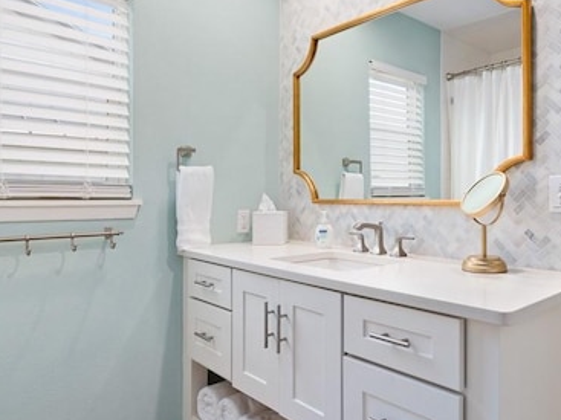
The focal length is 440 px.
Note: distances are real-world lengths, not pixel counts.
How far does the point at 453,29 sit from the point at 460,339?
47.6 inches

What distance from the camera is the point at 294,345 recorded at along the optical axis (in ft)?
4.82

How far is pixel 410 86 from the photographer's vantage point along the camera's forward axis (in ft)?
5.83

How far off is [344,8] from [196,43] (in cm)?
73

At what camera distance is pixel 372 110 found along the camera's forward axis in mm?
1954

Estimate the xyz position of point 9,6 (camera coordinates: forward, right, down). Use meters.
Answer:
(1.82, -0.96, -0.75)

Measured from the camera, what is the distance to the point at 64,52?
192cm

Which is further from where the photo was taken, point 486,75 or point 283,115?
point 283,115

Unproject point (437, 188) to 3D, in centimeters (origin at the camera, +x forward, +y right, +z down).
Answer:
(166, 62, -8)

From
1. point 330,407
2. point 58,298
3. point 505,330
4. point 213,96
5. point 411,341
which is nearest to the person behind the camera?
point 505,330

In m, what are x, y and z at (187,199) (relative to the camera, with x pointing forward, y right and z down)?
(2.11, -0.40, -0.05)

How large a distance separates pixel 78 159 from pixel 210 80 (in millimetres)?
710

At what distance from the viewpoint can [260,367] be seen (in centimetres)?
164

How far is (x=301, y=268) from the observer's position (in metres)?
1.48

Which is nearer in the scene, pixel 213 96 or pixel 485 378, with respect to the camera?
pixel 485 378

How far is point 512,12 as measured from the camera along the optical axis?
1.37 m

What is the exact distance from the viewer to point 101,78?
200 centimetres

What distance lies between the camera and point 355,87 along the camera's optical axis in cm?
205

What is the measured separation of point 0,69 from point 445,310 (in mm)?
1754

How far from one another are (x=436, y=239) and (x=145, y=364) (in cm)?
139

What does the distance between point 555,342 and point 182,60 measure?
1936 mm

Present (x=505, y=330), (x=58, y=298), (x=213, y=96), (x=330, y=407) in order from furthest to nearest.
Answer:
(x=213, y=96)
(x=58, y=298)
(x=330, y=407)
(x=505, y=330)

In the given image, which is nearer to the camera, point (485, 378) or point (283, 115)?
point (485, 378)
